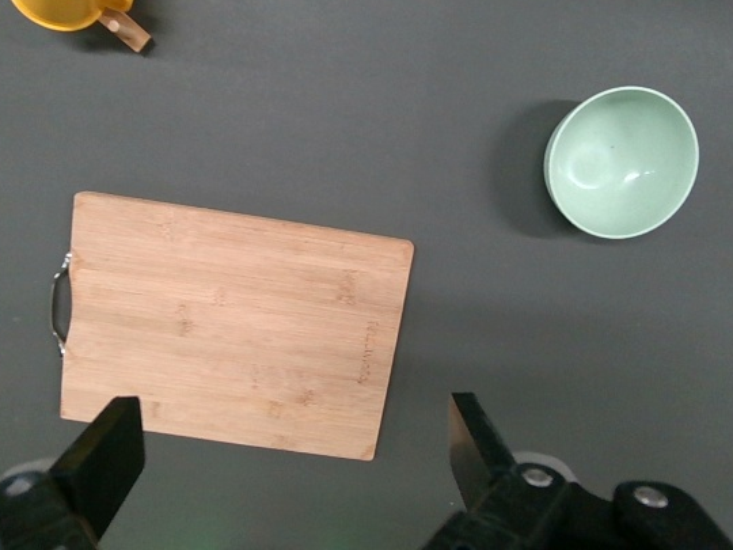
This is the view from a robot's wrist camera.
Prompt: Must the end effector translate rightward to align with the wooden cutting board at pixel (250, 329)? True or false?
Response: False

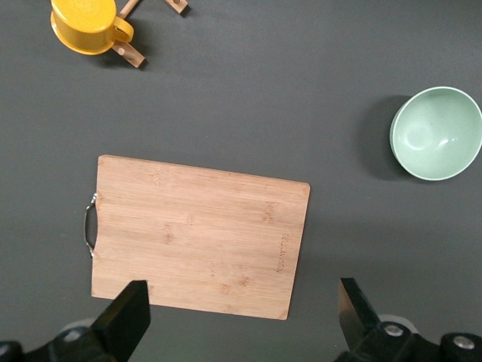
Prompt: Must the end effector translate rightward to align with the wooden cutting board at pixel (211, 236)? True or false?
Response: False

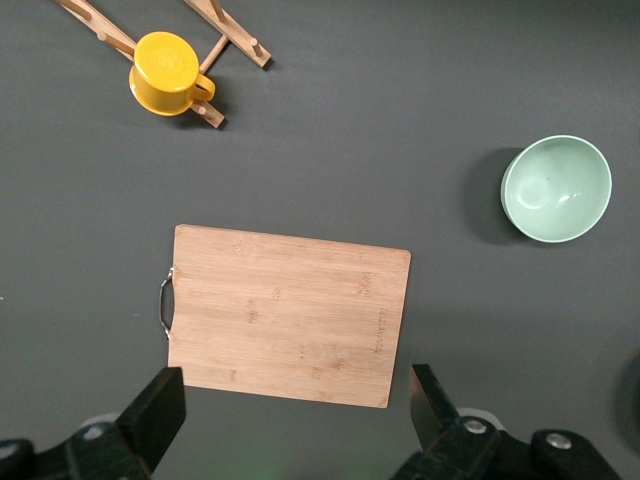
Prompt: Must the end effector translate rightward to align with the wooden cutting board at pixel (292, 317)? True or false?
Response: False

